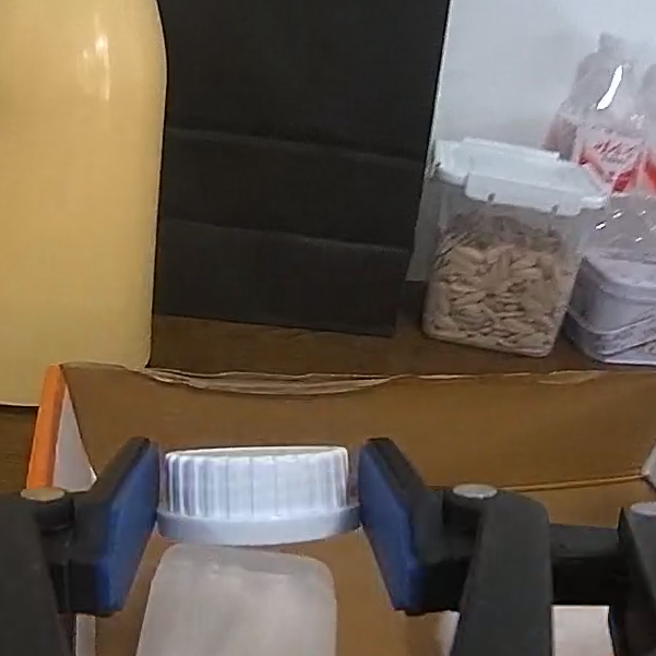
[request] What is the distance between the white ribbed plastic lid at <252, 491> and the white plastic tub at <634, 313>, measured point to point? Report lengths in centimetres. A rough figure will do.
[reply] ~50 centimetres
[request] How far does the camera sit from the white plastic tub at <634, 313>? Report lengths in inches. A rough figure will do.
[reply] Estimated at 21 inches.
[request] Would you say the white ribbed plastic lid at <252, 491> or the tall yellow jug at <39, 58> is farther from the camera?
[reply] It's the tall yellow jug.
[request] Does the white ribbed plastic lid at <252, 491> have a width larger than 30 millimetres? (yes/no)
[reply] No.
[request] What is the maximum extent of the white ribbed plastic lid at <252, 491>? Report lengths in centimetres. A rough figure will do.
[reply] Looks like 3 centimetres.
